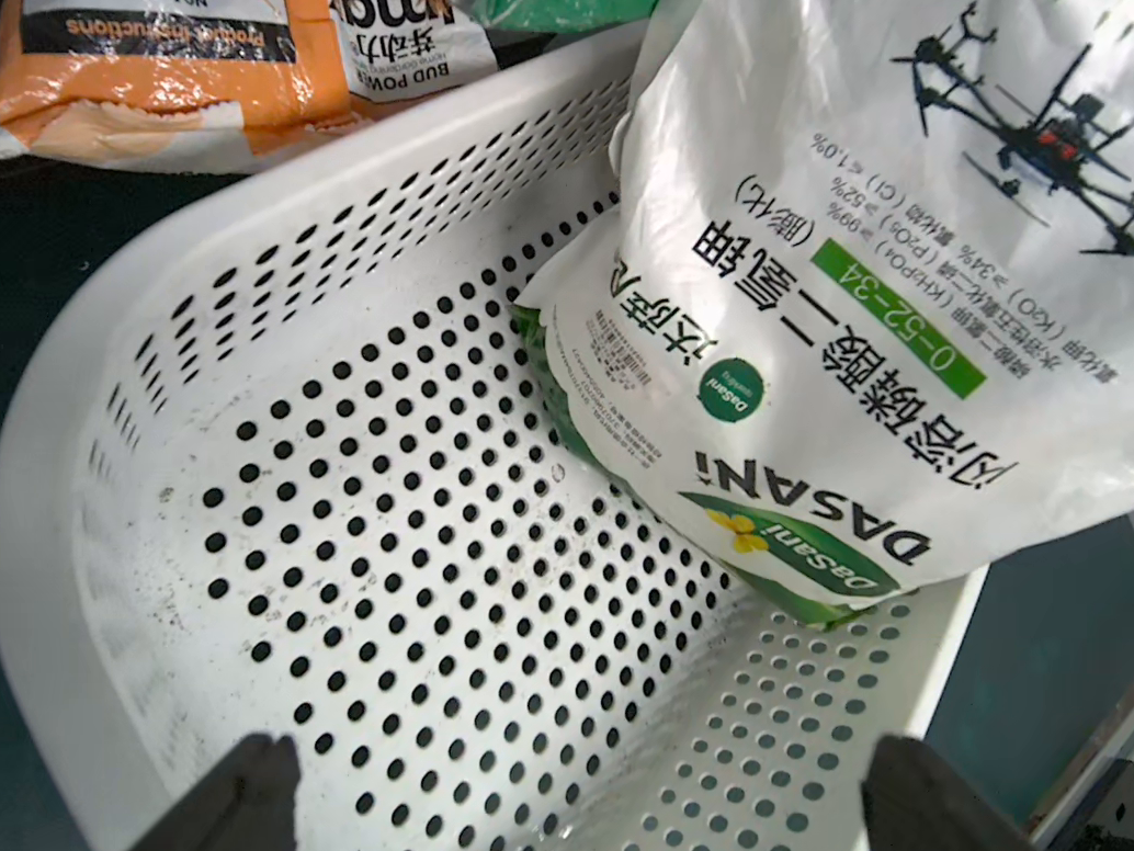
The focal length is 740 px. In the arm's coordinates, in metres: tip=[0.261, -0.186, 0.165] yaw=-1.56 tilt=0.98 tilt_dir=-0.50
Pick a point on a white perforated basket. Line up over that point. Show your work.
White perforated basket: pixel (306, 541)
Spot straight below the gripper: (273, 708)
Error right in the image ≈ 0.003 m
Error up in the image ≈ 0.044 m
Image right, in the arm's axes = (cos(yaw), sin(yaw)) = (cos(-1.56), sin(-1.56)) = (0.011, -1.000)
Image up, in the arm's axes = (-sin(yaw), cos(yaw)) = (1.000, 0.011)
Move = error right * image right + error up * image up = 0.003 * (0.011, -1.000) + 0.044 * (1.000, 0.011) = (0.044, -0.003) m
Target = tip + move = (0.261, -0.186) + (0.044, -0.003) = (0.305, -0.189) m
Distance to move = sqrt(0.044^2 + (-0.003)^2) = 0.044 m
Already lined up (within 0.02 m)? 0.044 >= 0.02, so no
